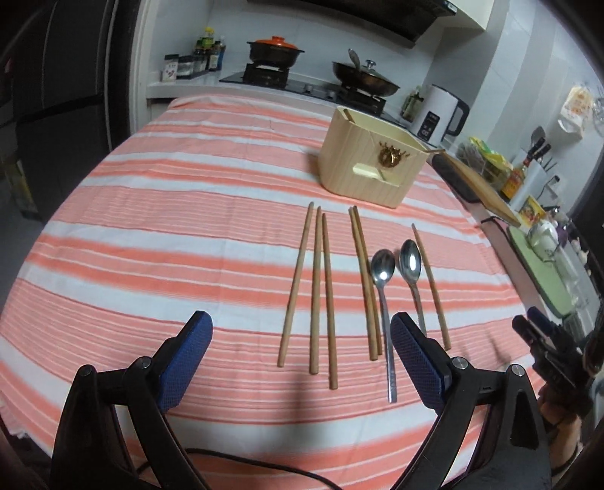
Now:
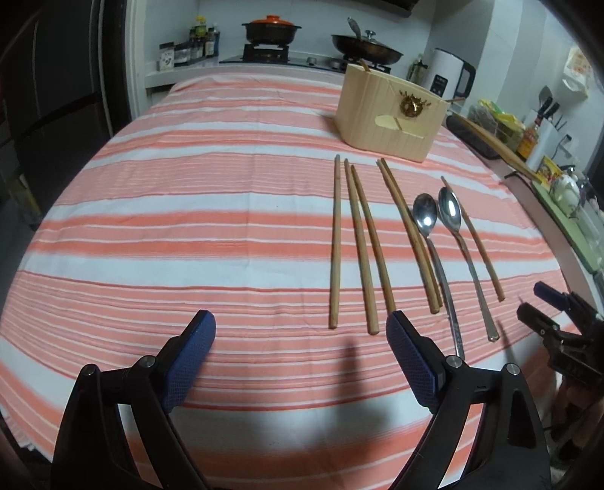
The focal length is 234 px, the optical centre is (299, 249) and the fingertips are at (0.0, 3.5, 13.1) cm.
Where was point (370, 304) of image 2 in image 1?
[314, 349]
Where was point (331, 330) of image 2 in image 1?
[279, 368]
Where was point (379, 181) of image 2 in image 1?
[346, 231]
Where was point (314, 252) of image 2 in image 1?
[273, 301]
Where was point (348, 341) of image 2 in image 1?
[293, 377]
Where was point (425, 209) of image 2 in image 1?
[382, 265]
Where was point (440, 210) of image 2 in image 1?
[401, 262]
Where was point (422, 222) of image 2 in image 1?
[378, 276]
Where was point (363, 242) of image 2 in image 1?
[318, 294]
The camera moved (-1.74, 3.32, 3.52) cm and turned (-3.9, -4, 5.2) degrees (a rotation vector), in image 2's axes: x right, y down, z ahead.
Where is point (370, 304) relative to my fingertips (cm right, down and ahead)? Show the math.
Same point in image 1: (314, 349)
Lens distortion: small
Corrected for the turn = (314, 349) rotated by (3.9, 4, -5.2) degrees = (338, 329)
Shift in x = 338 - 370 = -32 px
Pixels from centre = 338 - 299 = 39 px
Depth = (focal length * move right - pixels from centre * move ahead) / shift = (234 * (-1.74) - 39 * 3.52) / (-32) = (-407.16 - 137.28) / (-32) = -544.44 / (-32) = 17.0 cm
Right of the camera: about 5.5 cm
Down from the camera: about 4.3 cm
From the fingertips = (right, down, depth) - fingertips = (5.5, 4.3, 17.0) - (0.0, 3.5, 13.1) = (5.5, 0.8, 3.9) cm
Between the fingers? no
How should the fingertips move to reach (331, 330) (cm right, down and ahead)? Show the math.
Same point in image 1: (279, 368)
Lens distortion: too large to triangulate
Depth: about 14.6 cm
Right of the camera: about 2.1 cm
Down from the camera: about 5.4 cm
From the fingertips = (right, down, depth) - fingertips = (2.1, 5.4, 14.6) - (0.0, 3.5, 13.1) = (2.1, 1.9, 1.5) cm
Between the fingers? no
